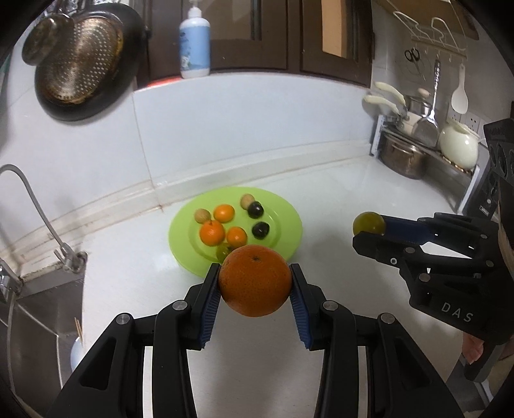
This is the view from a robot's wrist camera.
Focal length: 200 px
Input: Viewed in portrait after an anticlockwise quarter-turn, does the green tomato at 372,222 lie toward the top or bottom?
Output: Top
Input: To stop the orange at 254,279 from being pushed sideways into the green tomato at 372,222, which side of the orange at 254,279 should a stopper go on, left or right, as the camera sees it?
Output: Right
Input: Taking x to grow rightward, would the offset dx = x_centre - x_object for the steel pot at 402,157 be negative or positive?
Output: Negative
